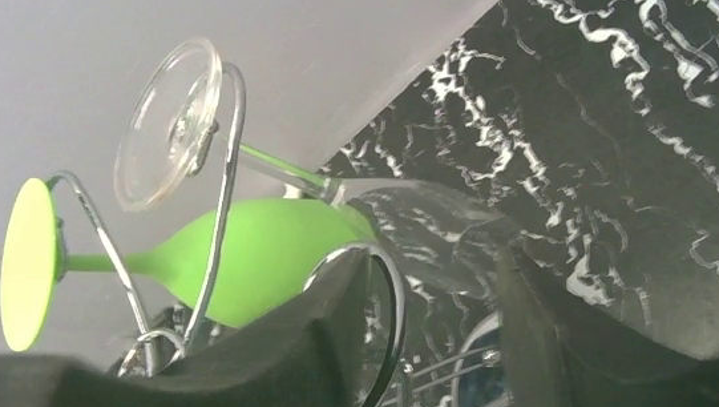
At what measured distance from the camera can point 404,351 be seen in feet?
1.777

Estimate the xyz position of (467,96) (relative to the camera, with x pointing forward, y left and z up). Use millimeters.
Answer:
(564, -108, 107)

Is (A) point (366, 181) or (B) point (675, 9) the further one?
(A) point (366, 181)

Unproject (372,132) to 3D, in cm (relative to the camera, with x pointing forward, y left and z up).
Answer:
(64.2, -1.7, 7.9)

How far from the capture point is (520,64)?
529mm

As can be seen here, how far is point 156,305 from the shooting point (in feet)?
2.649

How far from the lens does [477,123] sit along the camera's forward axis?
21.50 inches

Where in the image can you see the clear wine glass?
(170,123)

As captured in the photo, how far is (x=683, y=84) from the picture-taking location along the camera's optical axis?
16.50 inches

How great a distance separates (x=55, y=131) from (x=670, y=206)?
1.726 ft

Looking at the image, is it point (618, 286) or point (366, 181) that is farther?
point (366, 181)

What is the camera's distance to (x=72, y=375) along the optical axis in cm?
4.4

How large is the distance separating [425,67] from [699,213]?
12.61 inches

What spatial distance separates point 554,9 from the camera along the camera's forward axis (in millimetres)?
515

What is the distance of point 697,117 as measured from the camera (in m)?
0.406

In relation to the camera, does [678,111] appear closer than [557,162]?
Yes

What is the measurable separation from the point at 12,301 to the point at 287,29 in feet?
1.106

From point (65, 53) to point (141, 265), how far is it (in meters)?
0.272
